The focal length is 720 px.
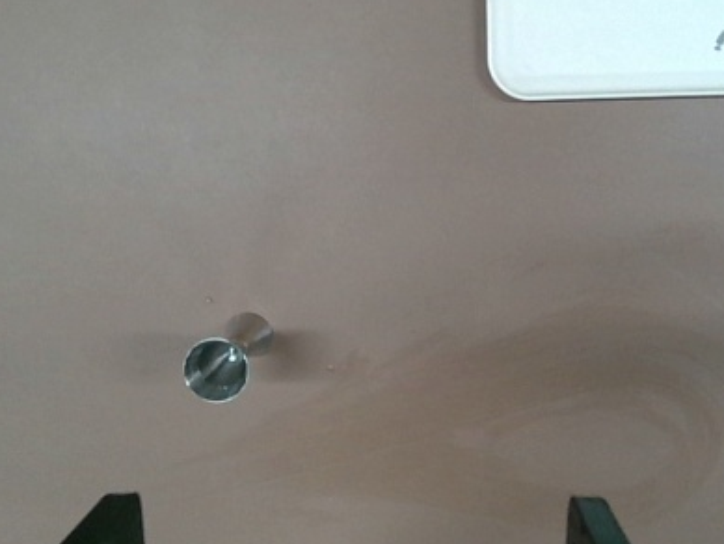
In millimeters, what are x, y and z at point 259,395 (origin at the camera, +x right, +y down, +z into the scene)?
(-90, 110, 647)

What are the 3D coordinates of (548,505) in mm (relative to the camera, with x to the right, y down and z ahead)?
(169, 211, 645)

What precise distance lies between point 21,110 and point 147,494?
354 millimetres

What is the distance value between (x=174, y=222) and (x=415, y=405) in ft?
0.866

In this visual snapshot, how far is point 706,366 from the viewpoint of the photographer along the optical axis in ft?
2.026

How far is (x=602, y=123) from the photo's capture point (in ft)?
1.950

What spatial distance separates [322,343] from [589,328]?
0.233 metres

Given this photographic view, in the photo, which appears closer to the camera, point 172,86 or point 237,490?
point 172,86

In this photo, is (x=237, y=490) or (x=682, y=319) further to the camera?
(x=237, y=490)

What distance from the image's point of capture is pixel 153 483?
2.181ft

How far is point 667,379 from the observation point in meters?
0.621

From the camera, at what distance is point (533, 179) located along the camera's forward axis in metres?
0.605

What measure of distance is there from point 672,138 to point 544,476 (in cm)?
31.5

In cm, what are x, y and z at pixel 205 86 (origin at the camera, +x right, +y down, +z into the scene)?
(-13.0, -15.5, 61.1)

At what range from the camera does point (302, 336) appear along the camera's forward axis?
0.636 m

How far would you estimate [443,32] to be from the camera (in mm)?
592

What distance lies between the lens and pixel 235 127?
2.016 feet

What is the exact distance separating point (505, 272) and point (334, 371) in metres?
0.173

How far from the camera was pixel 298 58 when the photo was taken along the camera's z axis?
60.3 cm

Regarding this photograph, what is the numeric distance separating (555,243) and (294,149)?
236 millimetres
